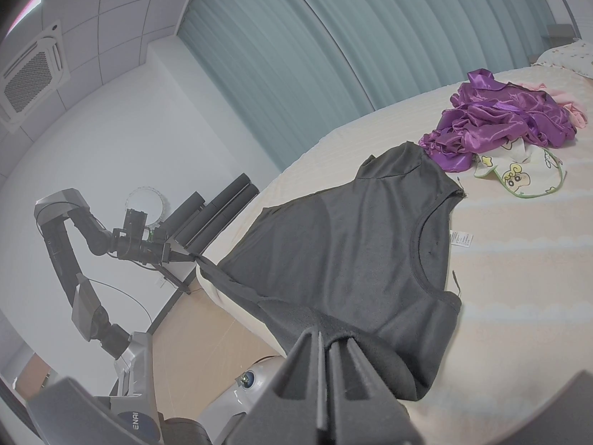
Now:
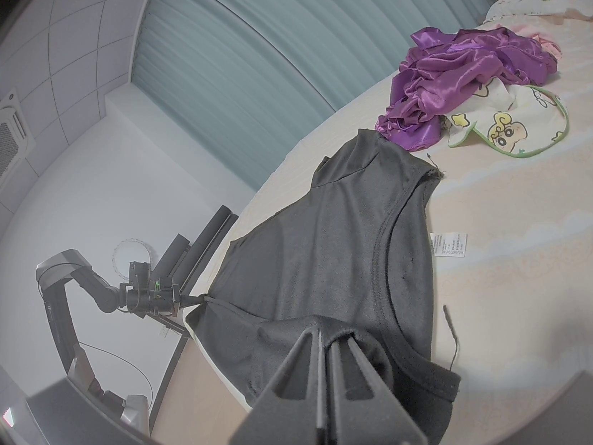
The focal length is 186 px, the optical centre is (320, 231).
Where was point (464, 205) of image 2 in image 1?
[475, 218]
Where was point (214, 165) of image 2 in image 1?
[243, 133]
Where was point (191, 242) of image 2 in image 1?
[207, 202]
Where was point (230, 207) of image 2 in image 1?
[250, 176]
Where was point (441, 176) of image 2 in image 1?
[464, 195]
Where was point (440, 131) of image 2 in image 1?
[470, 162]
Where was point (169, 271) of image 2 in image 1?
[178, 225]
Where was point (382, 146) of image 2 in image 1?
[425, 161]
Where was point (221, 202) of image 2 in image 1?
[242, 170]
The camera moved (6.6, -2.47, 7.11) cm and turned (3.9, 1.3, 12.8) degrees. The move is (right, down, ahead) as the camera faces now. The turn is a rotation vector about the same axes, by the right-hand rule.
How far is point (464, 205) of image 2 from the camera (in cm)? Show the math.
Same point in image 1: (475, 218)
Lens distortion: too large to triangulate
Depth by eye ≈ 13.0 cm
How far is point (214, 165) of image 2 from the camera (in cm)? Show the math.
Same point in image 1: (243, 133)
Lens distortion: too large to triangulate
Depth by eye ≈ 218.8 cm
